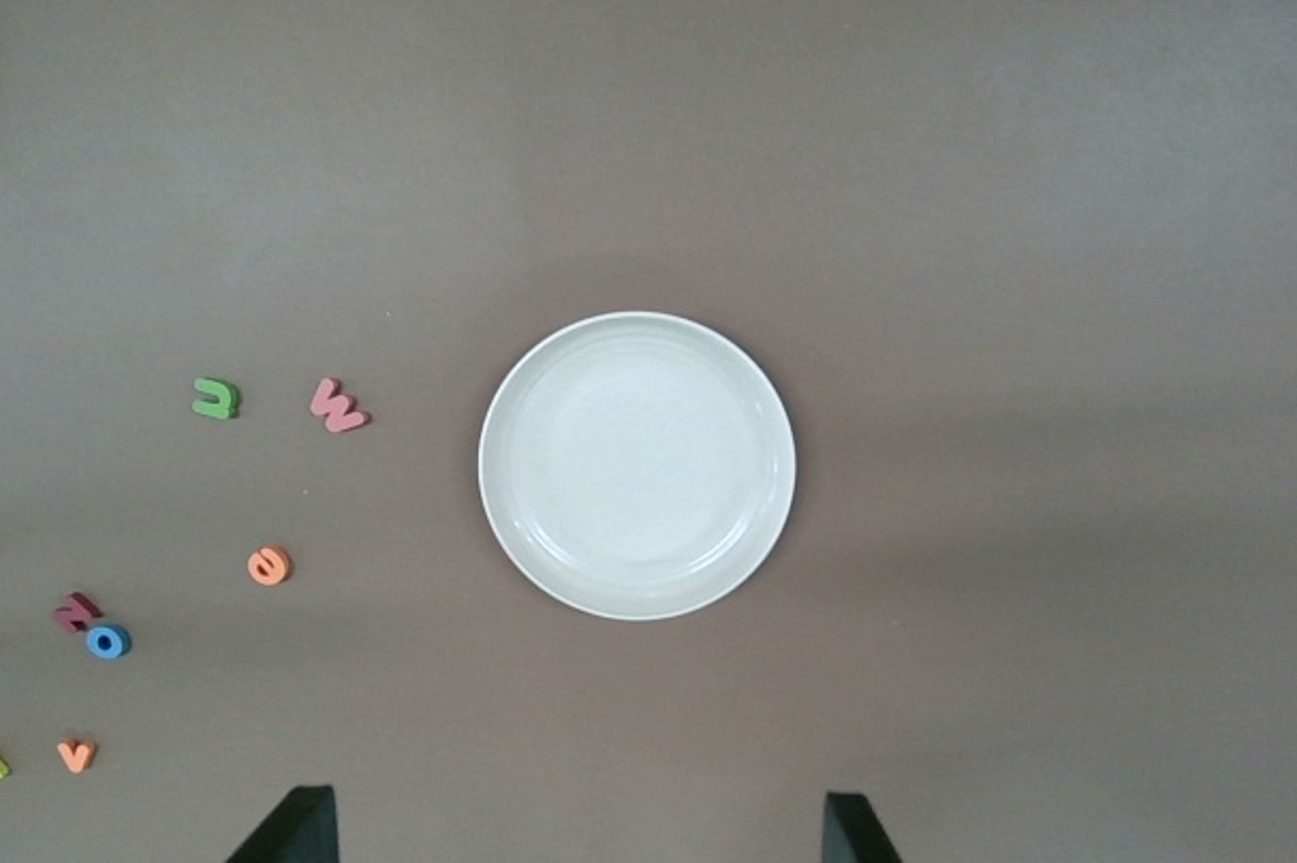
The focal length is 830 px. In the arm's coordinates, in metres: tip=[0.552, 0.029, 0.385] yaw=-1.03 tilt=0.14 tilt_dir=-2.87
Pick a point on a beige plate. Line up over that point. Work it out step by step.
Beige plate: pixel (637, 464)
Where the gripper would land: (641, 452)
Error right in the picture ≈ -0.002 m
Error up in the picture ≈ -0.008 m
Picture right, in the arm's axes = (cos(yaw), sin(yaw)) = (cos(-1.03), sin(-1.03)) = (0.515, -0.857)
Picture up, in the arm's axes = (-sin(yaw), cos(yaw)) = (0.857, 0.515)
Move = error right × picture right + error up × picture up = -0.002 × (0.515, -0.857) + (-0.008) × (0.857, 0.515) = (-0.008, -0.002) m
Target = tip + move = (0.552, 0.029) + (-0.008, -0.002) = (0.544, 0.027) m
Length of the move = √((-0.008)² + (-0.002)²) = 0.008 m
Lined up before moving (within 0.02 m)? 0.008 < 0.02, so yes
